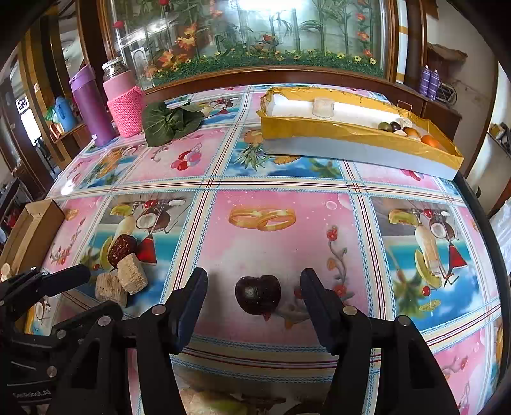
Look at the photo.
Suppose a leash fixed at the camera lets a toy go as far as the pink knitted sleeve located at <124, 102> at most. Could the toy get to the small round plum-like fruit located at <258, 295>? yes
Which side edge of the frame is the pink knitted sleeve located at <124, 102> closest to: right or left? left
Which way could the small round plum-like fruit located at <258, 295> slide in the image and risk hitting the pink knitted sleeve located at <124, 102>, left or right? left
